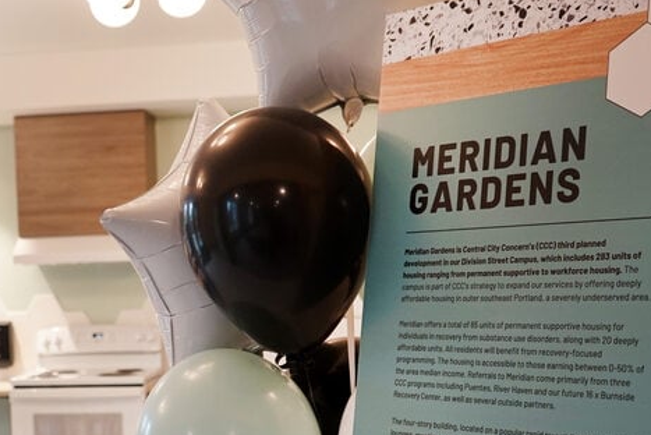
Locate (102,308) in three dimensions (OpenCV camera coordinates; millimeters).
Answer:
(-1355, 552, 6207)

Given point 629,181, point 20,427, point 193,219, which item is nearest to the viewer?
point 629,181

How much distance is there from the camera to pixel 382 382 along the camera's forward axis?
3.77 ft

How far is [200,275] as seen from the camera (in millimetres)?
1263

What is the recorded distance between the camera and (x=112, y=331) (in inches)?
235

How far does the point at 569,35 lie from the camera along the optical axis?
3.55ft

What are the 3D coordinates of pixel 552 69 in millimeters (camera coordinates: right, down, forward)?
(221, -144, 1087)

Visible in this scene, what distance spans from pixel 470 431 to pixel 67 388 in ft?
15.4

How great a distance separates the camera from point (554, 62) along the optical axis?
1.09 m

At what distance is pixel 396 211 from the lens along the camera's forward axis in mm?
1181

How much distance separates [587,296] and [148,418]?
0.57 metres

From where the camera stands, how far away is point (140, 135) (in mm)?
5807

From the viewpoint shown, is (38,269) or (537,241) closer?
(537,241)

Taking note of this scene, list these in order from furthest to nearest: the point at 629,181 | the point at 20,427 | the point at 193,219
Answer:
the point at 20,427 > the point at 193,219 > the point at 629,181

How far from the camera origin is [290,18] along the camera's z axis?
1.46 m

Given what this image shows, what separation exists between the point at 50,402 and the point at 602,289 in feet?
15.9

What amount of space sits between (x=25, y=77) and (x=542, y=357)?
16.7 ft

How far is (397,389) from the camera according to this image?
3.74 feet

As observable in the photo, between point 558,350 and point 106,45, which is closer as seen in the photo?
point 558,350

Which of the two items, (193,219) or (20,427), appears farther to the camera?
(20,427)

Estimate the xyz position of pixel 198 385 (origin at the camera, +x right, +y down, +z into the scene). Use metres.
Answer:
(-0.16, 0.21, 1.27)

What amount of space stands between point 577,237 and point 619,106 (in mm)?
128

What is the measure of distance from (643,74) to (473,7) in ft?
0.68
